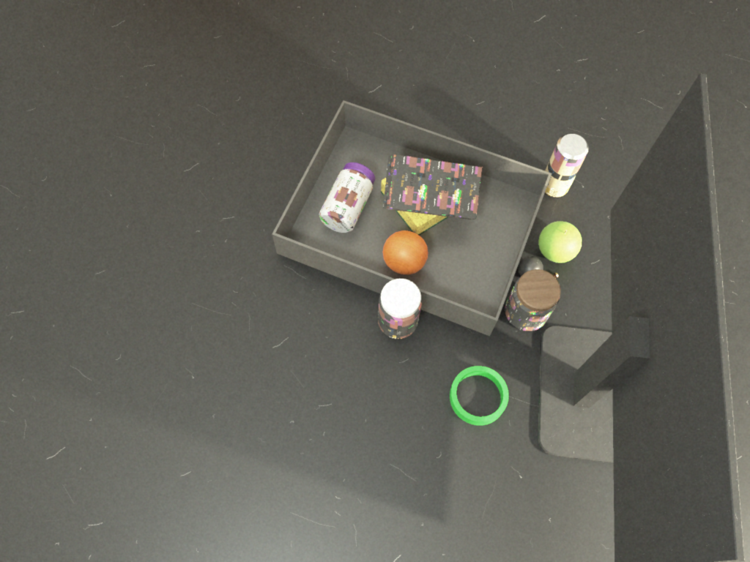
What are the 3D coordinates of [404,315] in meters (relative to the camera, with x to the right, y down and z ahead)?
(0.046, 0.054, 1.117)

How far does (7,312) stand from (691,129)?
1097mm

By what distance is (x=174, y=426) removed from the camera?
115.0 centimetres

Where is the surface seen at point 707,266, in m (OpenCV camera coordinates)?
(0.361, -0.015, 0.778)

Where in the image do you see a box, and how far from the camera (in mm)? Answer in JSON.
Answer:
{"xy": [432, 187], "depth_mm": 1219}

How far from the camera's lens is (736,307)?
1247 mm

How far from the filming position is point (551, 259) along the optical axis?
124.6 centimetres

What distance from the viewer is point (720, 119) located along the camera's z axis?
1.405 m

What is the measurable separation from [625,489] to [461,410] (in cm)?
28.2

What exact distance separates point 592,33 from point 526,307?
2.252 feet

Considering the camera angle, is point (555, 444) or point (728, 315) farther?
point (728, 315)

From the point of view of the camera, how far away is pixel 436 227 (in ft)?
4.255

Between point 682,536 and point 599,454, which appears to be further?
point 599,454

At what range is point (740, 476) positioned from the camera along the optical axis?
1132mm

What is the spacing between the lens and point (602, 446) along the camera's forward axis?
3.733 ft

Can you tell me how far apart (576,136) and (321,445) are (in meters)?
0.670

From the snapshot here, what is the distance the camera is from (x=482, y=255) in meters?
1.277

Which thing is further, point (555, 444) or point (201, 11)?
point (201, 11)
